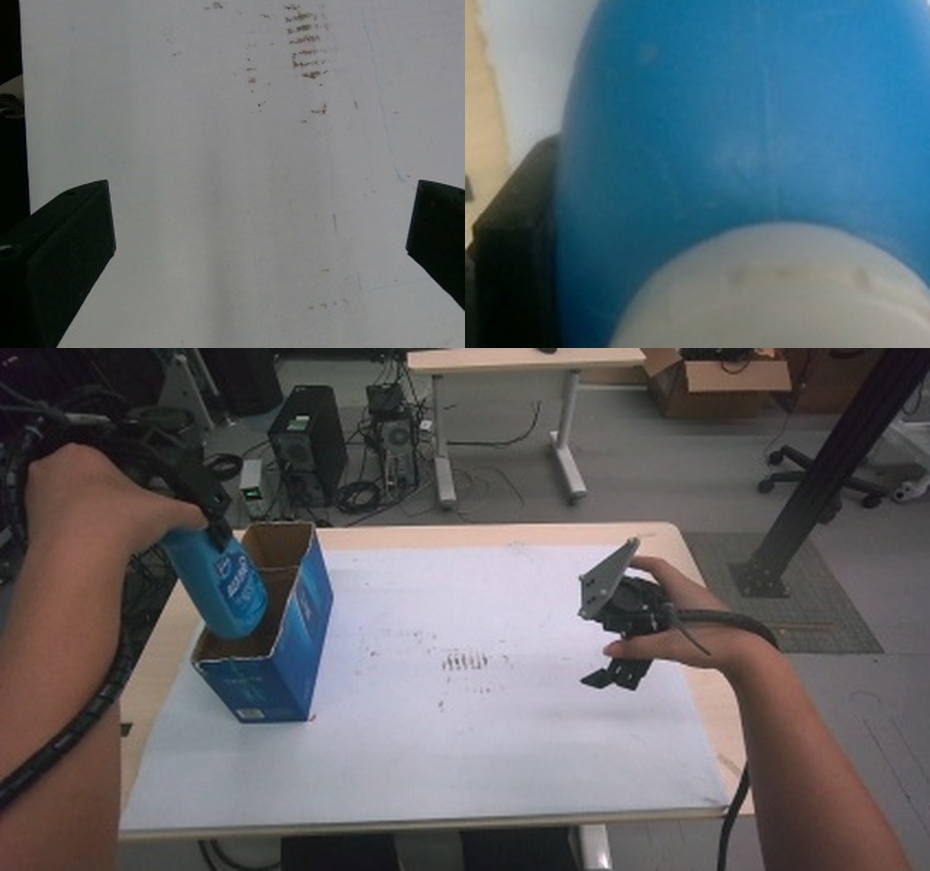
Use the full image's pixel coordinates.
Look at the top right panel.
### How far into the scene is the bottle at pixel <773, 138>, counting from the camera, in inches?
Approximately 2.7 inches

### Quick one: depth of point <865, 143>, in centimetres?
Approximately 7.0 centimetres

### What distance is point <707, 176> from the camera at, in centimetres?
Approximately 7.0 centimetres

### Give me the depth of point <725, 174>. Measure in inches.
Approximately 2.7 inches

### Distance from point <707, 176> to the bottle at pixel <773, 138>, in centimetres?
Approximately 1.0 centimetres

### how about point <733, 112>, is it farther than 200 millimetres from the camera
No

